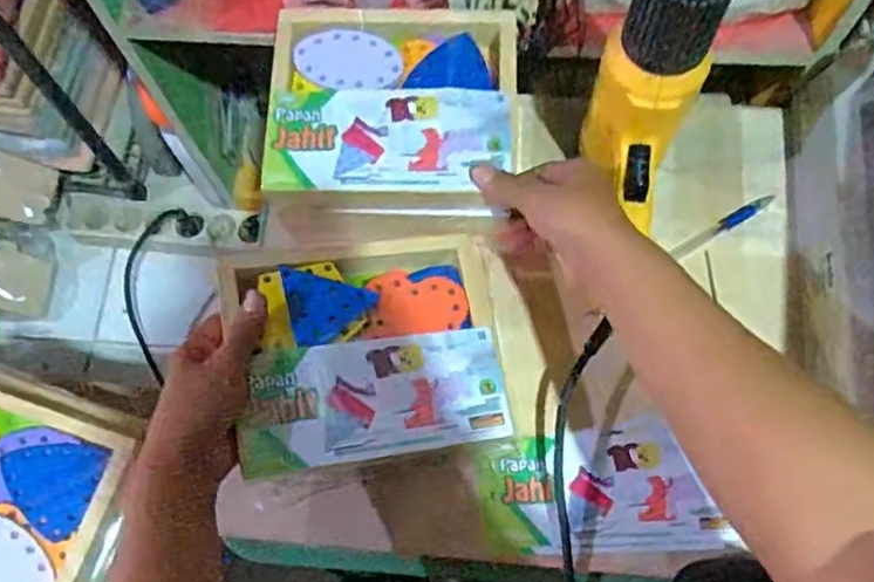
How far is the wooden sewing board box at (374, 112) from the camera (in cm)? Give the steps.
Opposite edges: (265, 127), (517, 127)
Physical size ≈ 19.1 cm
Apparent size = 517 − 265 = 252 px
Focal length ≈ 690 px
Distance = focal length × physical size ÷ apparent size = 690 × 19.1 ÷ 252 = 52.3 cm
